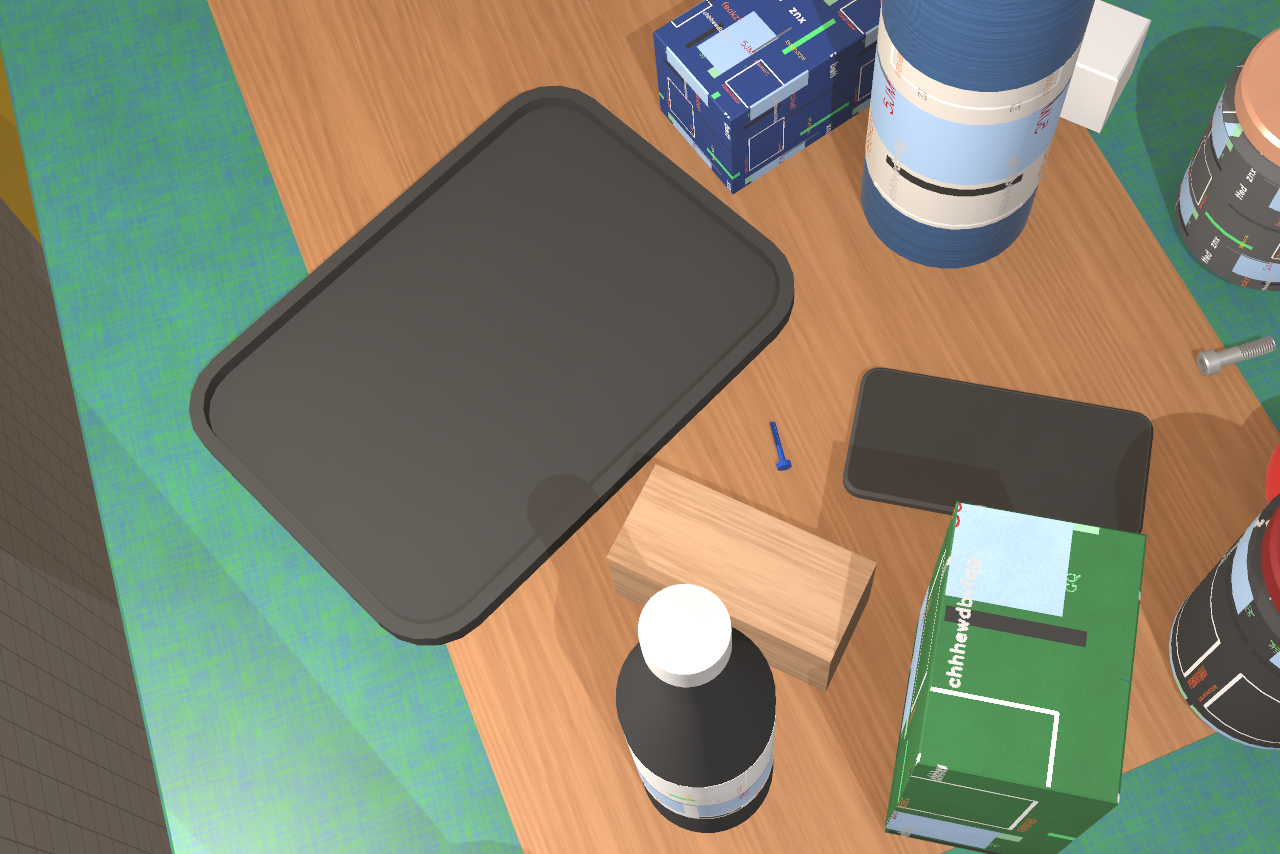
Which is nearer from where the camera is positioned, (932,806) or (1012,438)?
(932,806)

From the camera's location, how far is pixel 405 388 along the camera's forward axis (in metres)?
0.800

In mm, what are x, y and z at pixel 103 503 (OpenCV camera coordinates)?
(-269, 38, 793)

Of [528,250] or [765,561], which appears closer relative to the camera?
[765,561]

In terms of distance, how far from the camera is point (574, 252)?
2.701ft

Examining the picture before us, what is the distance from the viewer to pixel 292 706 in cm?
74.6

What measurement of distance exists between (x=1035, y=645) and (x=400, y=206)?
42.3 cm

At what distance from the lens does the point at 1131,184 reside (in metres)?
0.822

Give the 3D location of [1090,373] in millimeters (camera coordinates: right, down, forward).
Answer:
(222, -26, 780)

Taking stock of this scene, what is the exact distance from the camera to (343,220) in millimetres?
844

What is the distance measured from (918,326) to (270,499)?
13.09 inches

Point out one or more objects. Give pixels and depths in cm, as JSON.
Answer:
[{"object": "bottle", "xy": [698, 711], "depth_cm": 54.6}, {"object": "bolt", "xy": [783, 461], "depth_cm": 76.6}]

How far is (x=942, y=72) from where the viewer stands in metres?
0.662

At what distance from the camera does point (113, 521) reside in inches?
31.07

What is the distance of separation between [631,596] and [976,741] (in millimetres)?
227

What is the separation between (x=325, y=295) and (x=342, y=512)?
0.399ft

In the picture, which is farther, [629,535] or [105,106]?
[105,106]

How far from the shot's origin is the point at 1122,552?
57.7cm
